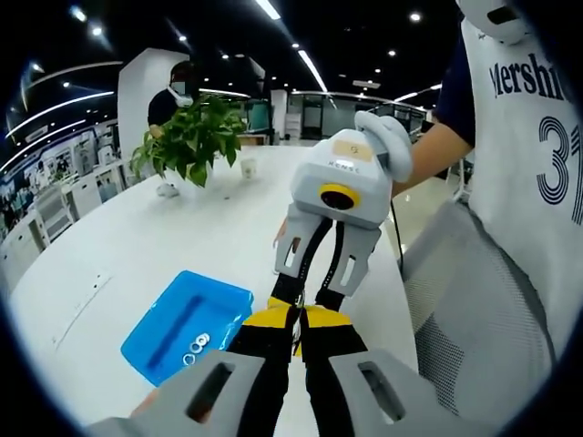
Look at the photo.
Prompt: Please tell me the depth of the spot at pixel column 322, row 119 as seen from the camera.
1. 3.625 m
2. 5.428 m
3. 8.130 m
Response: 2

Prompt: Please tell me the depth of the spot at pixel column 424, row 238 as seen from the camera.
1. 0.924 m
2. 0.299 m
3. 0.170 m
4. 0.526 m
Response: 2

Prompt: Please tell me the depth of the spot at pixel column 324, row 94 as seen from the camera.
1. 2.302 m
2. 5.017 m
3. 10.936 m
Response: 2

Prompt: Please tell me the depth of the spot at pixel column 269, row 183 as seen from the camera.
1. 1.213 m
2. 2.005 m
3. 0.734 m
Response: 3

Prompt: Please tell me the depth of the spot at pixel column 243, row 209 as seen from the camera.
1. 0.972 m
2. 0.295 m
3. 0.536 m
Response: 3

Prompt: Please tell me the depth of the spot at pixel column 178, row 299 as seen from the camera.
1. 0.124 m
2. 0.416 m
3. 0.227 m
Response: 3

Prompt: How far is the spot at pixel column 291, row 56 from me, looking through this camera?
1. 3.201 m
2. 6.007 m
Response: 1

